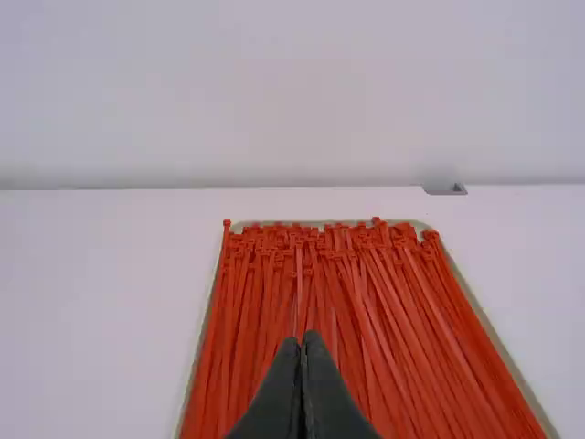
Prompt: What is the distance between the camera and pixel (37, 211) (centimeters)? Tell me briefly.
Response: The estimated depth of pixel (37, 211) from the camera is 49.0 centimeters.

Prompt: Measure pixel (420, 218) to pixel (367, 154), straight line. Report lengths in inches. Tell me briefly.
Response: The actual distance between pixel (420, 218) and pixel (367, 154) is close to 5.5 inches.

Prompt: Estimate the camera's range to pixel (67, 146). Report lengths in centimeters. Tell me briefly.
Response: The estimated depth of pixel (67, 146) from the camera is 53.7 centimeters.

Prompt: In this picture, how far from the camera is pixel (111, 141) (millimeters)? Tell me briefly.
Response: In this image, the depth of pixel (111, 141) is roughly 537 millimeters.

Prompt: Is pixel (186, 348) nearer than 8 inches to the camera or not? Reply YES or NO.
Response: NO.

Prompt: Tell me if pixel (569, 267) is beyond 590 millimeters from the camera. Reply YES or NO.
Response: NO.

